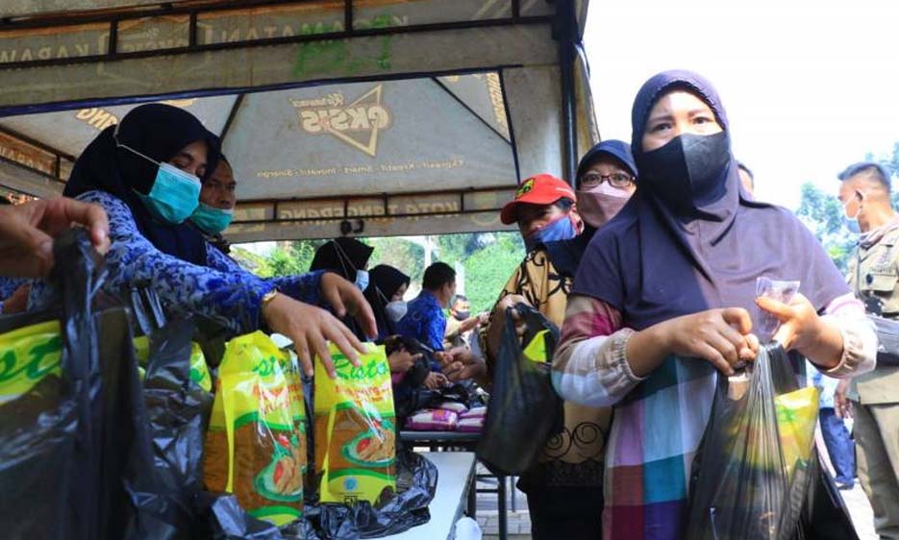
Prompt: How wide is the yellow cooking oil packet at (259, 429), so I know how far to open the claw?
Response: approx. 0.14m

Prompt: Can you measure the black face mask at (686, 170) to the black plastic bag at (173, 438)?
Response: approx. 0.91m

Prompt: Which is the far one, the red baseball cap or the yellow cooking oil packet at (259, 429)?
Response: the red baseball cap

Prompt: Which lies at a shorter distance from the camera: the black plastic bag at (173, 438) or the light blue surgical mask at (168, 190)?
Response: the black plastic bag

